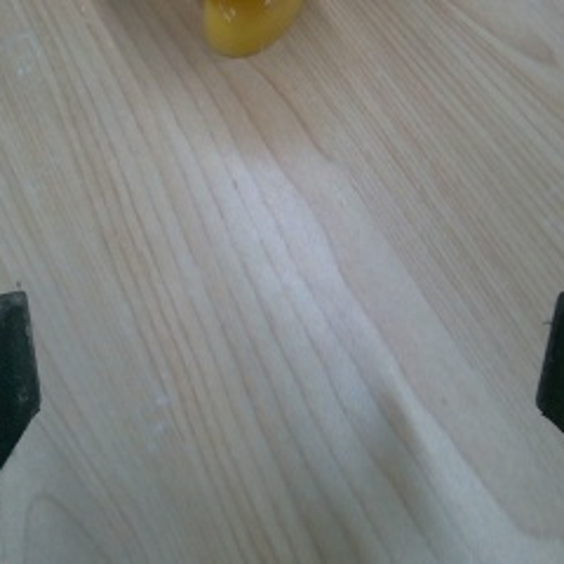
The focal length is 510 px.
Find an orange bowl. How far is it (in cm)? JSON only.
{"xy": [252, 27], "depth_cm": 18.1}
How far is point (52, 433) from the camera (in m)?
0.150
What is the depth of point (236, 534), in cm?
14.0
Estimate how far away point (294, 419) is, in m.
0.149
